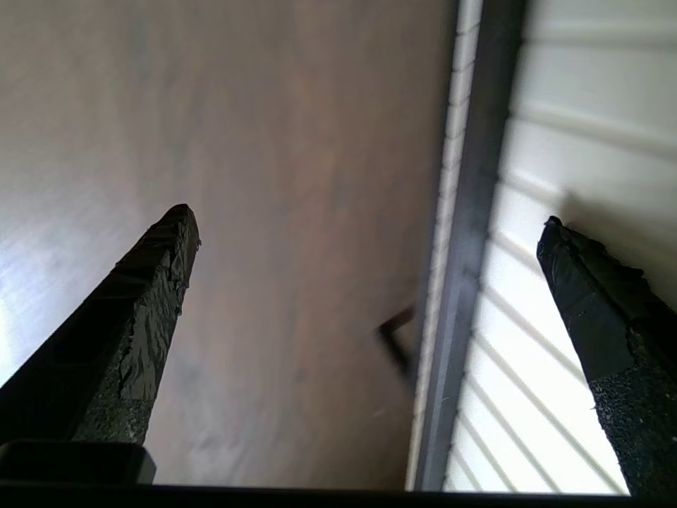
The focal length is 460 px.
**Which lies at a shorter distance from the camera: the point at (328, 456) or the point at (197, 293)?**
The point at (197, 293)

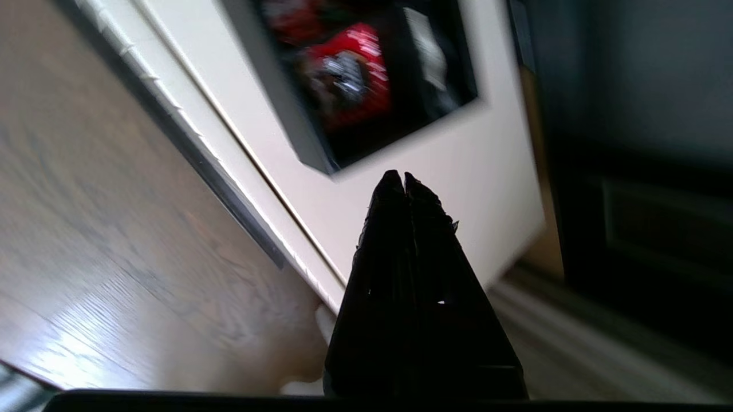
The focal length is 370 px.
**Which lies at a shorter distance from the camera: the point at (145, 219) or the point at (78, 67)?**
The point at (78, 67)

